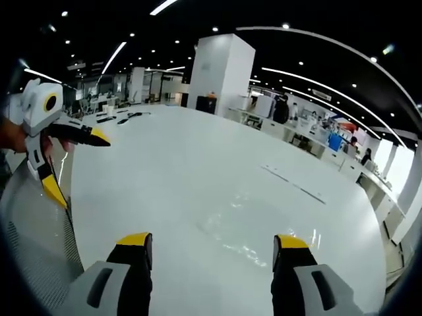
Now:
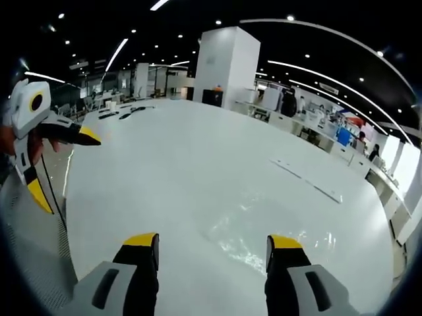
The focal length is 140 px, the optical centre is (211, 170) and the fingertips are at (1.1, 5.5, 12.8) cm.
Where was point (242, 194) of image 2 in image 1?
[233, 195]
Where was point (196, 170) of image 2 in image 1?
[192, 173]
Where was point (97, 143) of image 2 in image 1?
[107, 145]
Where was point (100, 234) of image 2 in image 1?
[105, 230]
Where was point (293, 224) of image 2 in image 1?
[281, 222]
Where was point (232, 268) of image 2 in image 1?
[226, 258]
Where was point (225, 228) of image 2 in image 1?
[218, 223]
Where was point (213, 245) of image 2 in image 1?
[208, 237]
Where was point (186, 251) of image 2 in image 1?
[184, 243]
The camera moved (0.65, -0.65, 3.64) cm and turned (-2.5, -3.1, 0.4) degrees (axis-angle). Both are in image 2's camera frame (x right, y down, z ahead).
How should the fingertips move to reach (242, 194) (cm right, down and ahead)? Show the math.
In image 1: (233, 195)
Lens distortion: small
Without the rotation = (233, 195) rotated by (2.5, 3.1, -0.4) degrees = (241, 189)
Shift in y = 189 − 194 = -5 px, too small to triangulate
Depth by eye ≈ 30.7 cm
Right of the camera ≈ 6.9 cm
Down from the camera ≈ 5.4 cm
From the fingertips = (right, down, depth) − fingertips = (6.9, 5.4, 30.7) − (1.1, 5.5, 12.8) = (5.8, -0.1, 17.9) cm
If I closed now, would that point be between the fingertips? no
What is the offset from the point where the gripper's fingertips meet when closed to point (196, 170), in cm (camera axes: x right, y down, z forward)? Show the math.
In image 1: (192, 173)
Lens distortion: small
Without the rotation = (192, 173) rotated by (2.5, 3.1, -0.4) degrees = (200, 167)
Shift in x = 200 − 196 = 4 px, too small to triangulate
Depth by eye ≈ 36.1 cm
Right of the camera = (x − centre x) × depth / focal length = (196 − 211) × 36.1 / 140 = -3.9 cm
Down from the camera = (y − centre y) × depth / focal length = (170 − 170) × 36.1 / 140 = 0.0 cm
From the fingertips = (right, down, depth) − fingertips = (-3.9, 0.0, 36.1) − (1.1, 5.5, 12.8) = (-5.0, -5.5, 23.3) cm
If I closed now, would that point be between the fingertips? no
